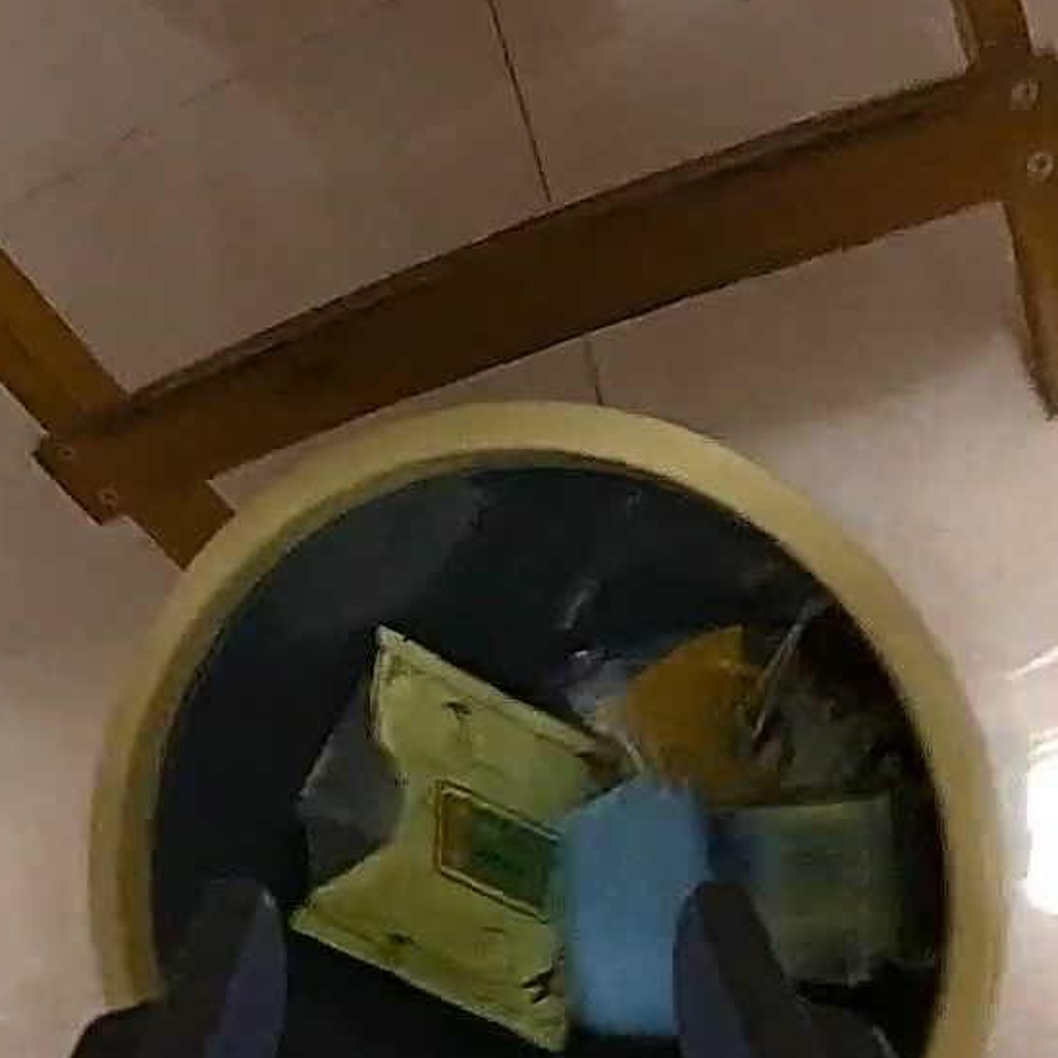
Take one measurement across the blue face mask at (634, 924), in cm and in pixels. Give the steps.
Physical span ≈ 9.0 cm
Edges: (634, 775), (634, 1037)
Apparent span = 1037 - 775 = 262 px
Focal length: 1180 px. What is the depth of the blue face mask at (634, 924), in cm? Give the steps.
Depth = focal length × physical span / apparent span = 1180 × 9.0 / 262 = 40.5 cm
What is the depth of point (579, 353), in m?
0.564
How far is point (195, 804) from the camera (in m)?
0.340
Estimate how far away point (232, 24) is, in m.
0.694
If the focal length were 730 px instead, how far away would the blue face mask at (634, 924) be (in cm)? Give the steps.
Depth = focal length × physical span / apparent span = 730 × 9.0 / 262 = 25.1 cm
